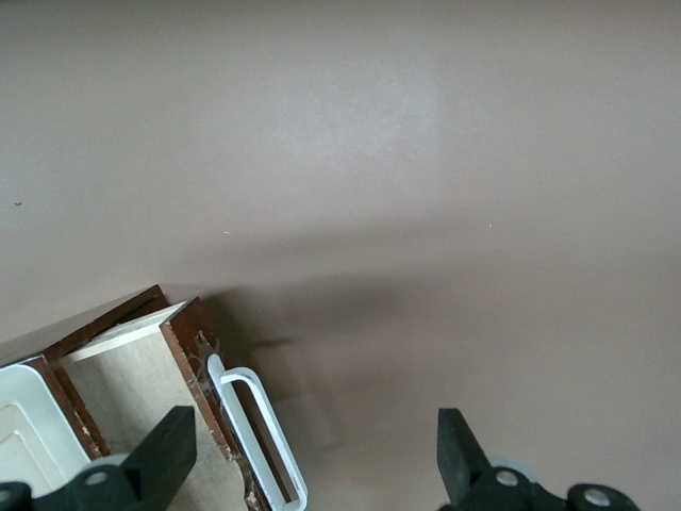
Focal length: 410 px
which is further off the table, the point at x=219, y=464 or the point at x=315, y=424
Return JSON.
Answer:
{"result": "point at x=219, y=464"}
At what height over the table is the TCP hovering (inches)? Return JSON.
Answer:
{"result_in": 14.3}
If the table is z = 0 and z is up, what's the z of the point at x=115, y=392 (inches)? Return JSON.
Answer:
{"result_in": 5.3}
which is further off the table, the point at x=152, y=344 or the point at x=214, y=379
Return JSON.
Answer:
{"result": "point at x=214, y=379"}
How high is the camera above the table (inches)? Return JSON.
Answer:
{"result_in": 20.1}
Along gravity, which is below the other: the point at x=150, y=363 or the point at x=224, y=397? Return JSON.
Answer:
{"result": "point at x=150, y=363"}
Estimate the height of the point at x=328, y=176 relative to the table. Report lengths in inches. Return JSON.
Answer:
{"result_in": 0.0}
